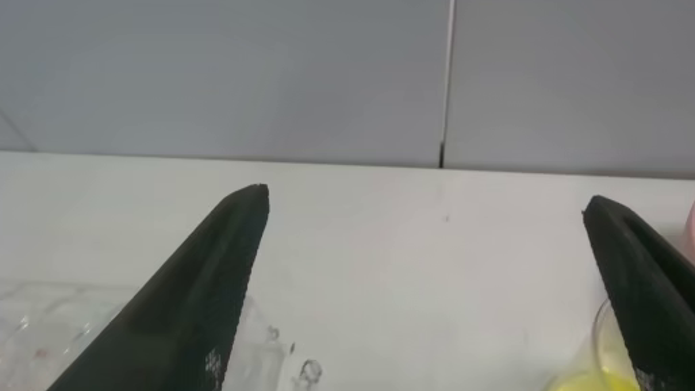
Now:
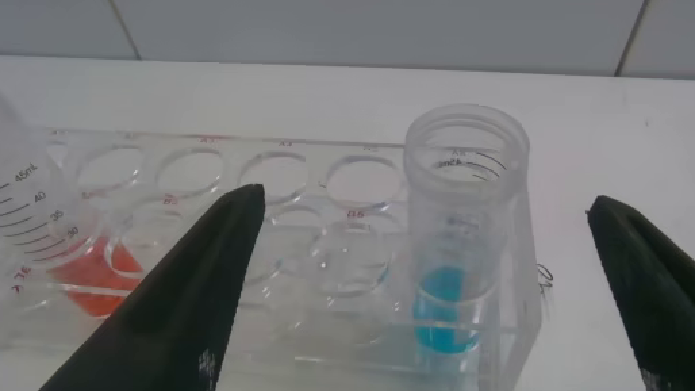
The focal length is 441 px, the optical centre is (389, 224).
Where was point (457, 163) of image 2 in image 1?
hidden
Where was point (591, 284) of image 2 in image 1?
[351, 378]
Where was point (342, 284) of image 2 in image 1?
hidden
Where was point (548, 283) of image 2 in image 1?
[315, 378]
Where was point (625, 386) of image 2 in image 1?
out of view
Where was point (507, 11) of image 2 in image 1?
[332, 120]
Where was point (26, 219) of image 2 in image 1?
out of view
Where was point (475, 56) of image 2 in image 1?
[316, 151]
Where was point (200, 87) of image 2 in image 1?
[83, 181]
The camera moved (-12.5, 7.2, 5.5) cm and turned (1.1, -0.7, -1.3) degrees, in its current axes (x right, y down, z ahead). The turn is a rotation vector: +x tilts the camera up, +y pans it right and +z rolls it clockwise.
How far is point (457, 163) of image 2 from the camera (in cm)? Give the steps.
Match in image 1: hidden, so can't triangulate
Depth: about 11.9 cm
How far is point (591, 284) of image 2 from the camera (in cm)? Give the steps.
Match in image 1: (351, 378)
Lens distortion: small
Without the rotation = (351, 378) rotated by (-1.1, 0.7, 1.3) degrees = (353, 387)
Parallax in x = 353 - 591 = -238 px
Pixels from centre = 353 - 389 = -36 px
Depth = (focal length * move right - pixels from centre * move ahead) / parallax = (441 * (-12.5) - (-36) * 5.5) / (-238) = (-5512.5 - (-198)) / (-238) = -5314.5 / (-238) = 22.3 cm
